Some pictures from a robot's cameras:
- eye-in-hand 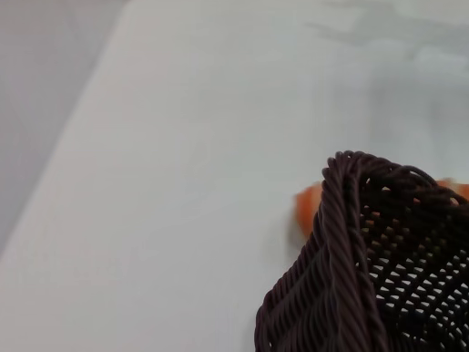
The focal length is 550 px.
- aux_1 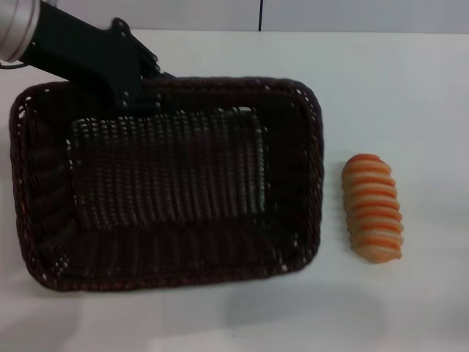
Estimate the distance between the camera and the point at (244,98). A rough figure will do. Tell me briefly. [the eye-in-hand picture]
It's roughly 62 cm from the lens.
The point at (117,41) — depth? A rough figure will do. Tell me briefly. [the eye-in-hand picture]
Depth: 76 cm.
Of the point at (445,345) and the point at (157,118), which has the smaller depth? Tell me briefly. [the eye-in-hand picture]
Going with the point at (445,345).
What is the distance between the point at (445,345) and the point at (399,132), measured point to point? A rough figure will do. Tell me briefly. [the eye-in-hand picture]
It's about 23 cm.
